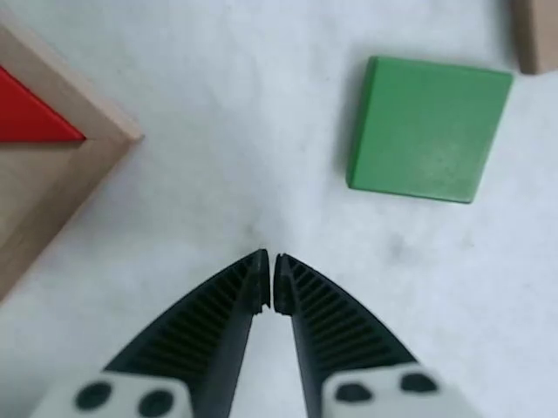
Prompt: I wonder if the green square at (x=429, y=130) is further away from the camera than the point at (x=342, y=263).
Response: No.

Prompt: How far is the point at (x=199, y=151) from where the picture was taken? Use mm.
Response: Its depth is about 114 millimeters.

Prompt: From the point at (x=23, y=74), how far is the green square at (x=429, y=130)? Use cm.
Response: 10.9 centimeters or so.

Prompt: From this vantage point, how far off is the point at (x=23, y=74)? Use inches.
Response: The point at (x=23, y=74) sits about 4.2 inches away.

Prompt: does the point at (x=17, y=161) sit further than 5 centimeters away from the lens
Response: Yes.

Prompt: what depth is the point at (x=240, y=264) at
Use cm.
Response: 11.7 centimeters, roughly.

